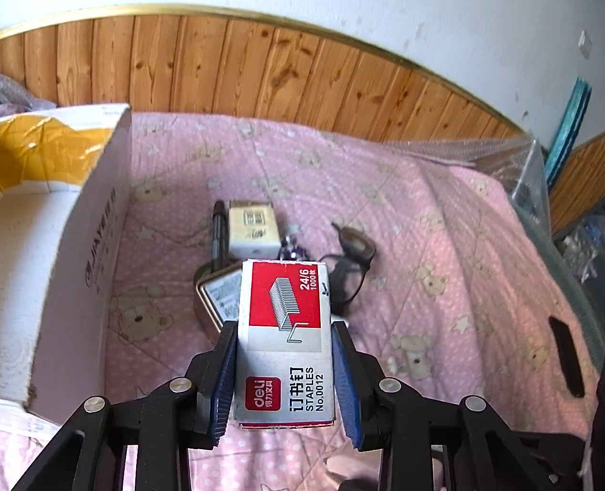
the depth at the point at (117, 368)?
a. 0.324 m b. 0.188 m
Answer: b. 0.188 m
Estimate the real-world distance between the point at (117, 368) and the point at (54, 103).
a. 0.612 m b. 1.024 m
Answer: a. 0.612 m
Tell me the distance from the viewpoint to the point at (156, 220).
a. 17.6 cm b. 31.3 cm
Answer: b. 31.3 cm
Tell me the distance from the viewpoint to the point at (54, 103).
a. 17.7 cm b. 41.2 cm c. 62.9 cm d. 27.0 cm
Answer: b. 41.2 cm
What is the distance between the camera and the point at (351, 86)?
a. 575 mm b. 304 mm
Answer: a. 575 mm
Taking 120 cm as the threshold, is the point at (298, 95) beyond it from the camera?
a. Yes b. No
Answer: b. No
